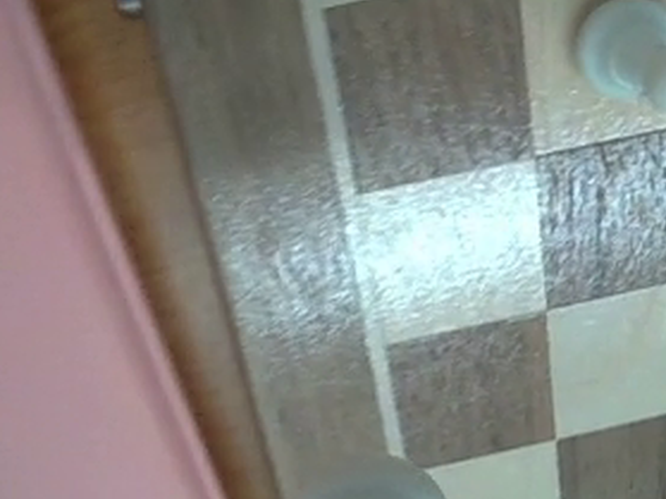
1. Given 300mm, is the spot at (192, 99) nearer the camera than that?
yes
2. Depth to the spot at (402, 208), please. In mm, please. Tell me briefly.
154mm or so.
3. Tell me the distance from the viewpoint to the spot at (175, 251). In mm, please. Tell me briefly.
176mm from the camera.
